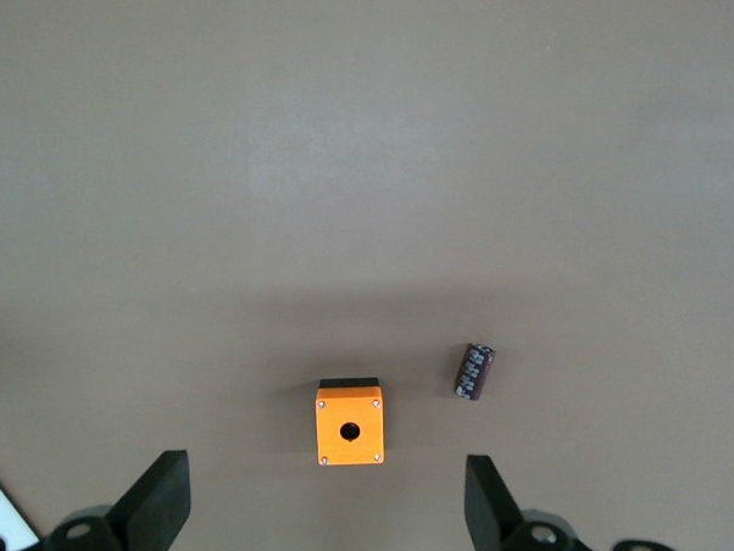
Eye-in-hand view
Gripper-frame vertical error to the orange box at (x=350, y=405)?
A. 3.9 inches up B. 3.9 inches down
B
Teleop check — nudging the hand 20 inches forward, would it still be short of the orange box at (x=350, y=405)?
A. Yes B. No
B
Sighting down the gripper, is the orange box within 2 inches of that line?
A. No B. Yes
A
